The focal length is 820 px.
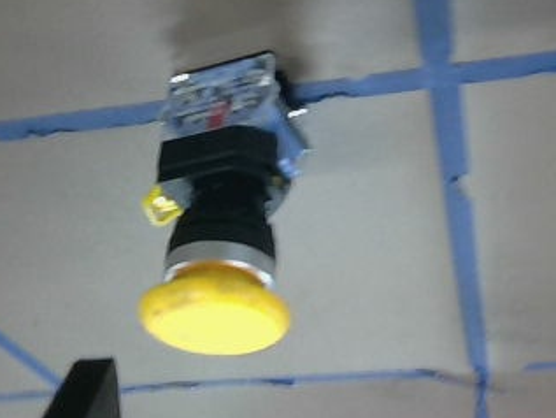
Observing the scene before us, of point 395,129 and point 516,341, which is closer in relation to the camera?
point 395,129

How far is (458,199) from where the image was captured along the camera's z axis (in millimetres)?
293

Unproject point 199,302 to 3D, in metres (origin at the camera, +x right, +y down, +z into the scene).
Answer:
(-0.019, 0.022, 0.197)

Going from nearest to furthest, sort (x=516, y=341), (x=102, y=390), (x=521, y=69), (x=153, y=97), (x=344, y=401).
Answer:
(x=102, y=390) < (x=521, y=69) < (x=153, y=97) < (x=516, y=341) < (x=344, y=401)

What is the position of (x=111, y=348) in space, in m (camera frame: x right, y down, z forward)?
(-0.086, 0.072, 0.431)

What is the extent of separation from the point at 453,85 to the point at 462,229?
0.281 feet

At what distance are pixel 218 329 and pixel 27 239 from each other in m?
0.154

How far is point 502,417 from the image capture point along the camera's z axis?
499mm

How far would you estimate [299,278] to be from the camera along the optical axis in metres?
0.353

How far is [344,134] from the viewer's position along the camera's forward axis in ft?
0.862

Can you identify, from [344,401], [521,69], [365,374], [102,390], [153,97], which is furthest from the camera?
[344,401]

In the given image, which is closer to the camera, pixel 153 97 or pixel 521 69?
pixel 521 69

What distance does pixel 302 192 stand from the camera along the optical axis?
29.3 cm

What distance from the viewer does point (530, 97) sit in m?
0.243

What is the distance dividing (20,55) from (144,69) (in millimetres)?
36

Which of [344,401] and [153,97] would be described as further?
[344,401]

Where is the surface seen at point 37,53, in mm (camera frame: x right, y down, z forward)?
(-69, -45, 237)

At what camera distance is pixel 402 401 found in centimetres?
48.4

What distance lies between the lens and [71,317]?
39.9cm

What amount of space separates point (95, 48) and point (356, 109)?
80 millimetres

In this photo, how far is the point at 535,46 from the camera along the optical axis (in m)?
0.224

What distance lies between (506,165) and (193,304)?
0.424 feet

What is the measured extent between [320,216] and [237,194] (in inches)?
3.76
